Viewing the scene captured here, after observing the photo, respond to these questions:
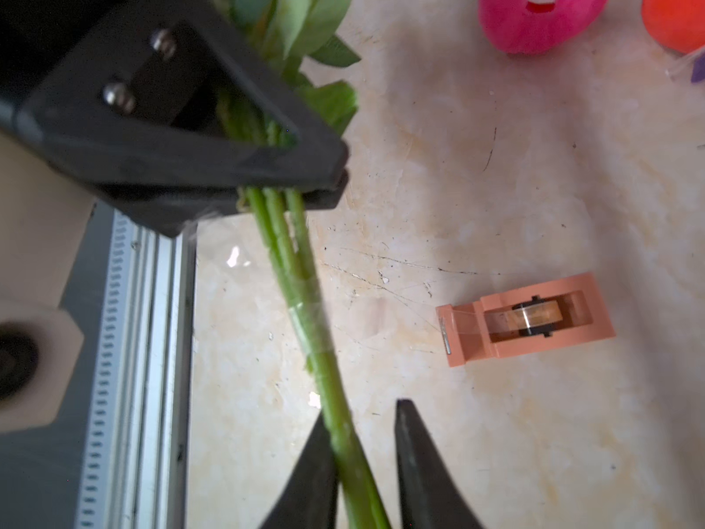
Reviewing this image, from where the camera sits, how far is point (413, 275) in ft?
0.994

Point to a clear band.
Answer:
(310,320)

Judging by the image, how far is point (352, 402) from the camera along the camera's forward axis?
29.7cm

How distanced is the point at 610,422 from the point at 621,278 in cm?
11.0

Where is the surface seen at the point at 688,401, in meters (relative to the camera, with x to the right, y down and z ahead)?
(0.254, 0.097, 0.213)

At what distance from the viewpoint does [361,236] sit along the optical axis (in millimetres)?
331

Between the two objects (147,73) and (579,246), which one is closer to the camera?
(147,73)

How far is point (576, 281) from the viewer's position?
207 millimetres

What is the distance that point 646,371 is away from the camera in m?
0.225

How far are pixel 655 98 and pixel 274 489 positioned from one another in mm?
509

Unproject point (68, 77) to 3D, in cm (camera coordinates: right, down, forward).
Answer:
(-7.8, -4.8, 8.4)

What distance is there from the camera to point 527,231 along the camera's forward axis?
27.5 cm

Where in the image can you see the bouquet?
[300, 275]

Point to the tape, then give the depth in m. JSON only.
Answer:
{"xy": [530, 320], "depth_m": 0.210}

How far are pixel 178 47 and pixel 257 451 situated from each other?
33.8 cm

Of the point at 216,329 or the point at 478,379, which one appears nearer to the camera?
the point at 478,379

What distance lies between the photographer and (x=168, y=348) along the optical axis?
38.5 cm

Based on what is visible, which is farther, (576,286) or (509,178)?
(509,178)

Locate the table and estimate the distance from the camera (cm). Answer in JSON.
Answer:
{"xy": [579, 183], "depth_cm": 26.8}

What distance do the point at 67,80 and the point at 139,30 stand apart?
2.5 centimetres

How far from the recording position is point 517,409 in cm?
24.9
